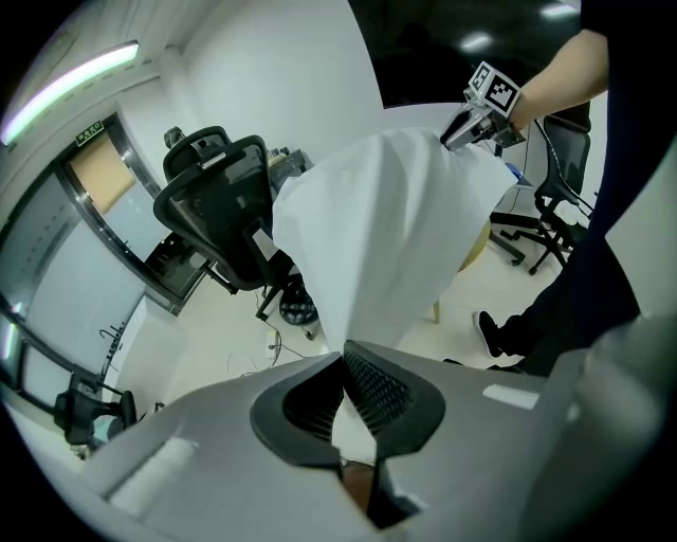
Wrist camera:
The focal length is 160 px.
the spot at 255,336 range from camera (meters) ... 1.097
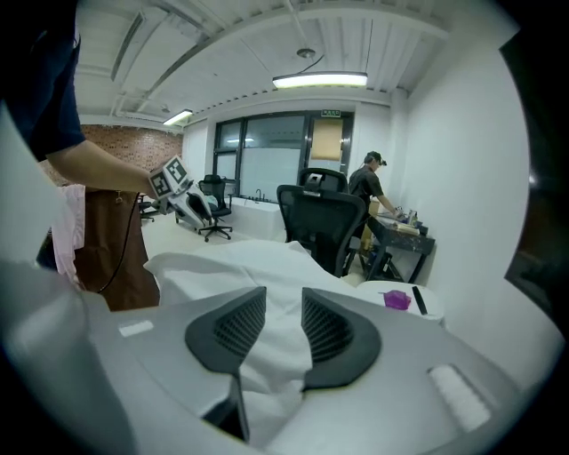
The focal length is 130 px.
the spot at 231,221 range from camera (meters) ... 2.601
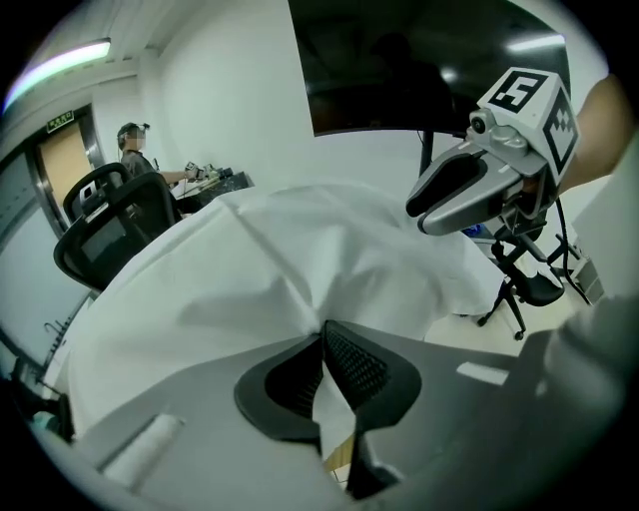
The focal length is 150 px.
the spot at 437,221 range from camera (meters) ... 0.114
